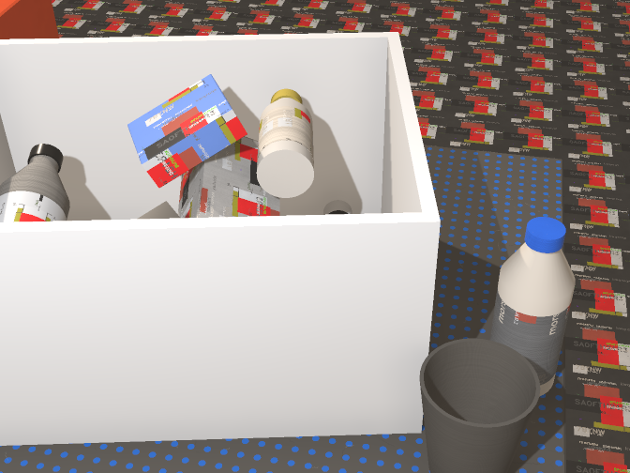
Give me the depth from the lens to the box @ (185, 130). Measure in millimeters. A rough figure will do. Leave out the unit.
729
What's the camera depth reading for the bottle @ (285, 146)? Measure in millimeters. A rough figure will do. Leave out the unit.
720
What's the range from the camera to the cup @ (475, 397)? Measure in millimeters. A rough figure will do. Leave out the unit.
698
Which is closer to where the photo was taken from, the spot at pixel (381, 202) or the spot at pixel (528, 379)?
spot at pixel (528, 379)
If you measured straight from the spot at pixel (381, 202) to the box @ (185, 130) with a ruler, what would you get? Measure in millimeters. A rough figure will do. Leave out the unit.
280
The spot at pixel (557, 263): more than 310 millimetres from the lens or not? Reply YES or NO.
YES
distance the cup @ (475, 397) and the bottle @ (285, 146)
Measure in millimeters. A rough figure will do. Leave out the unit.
254
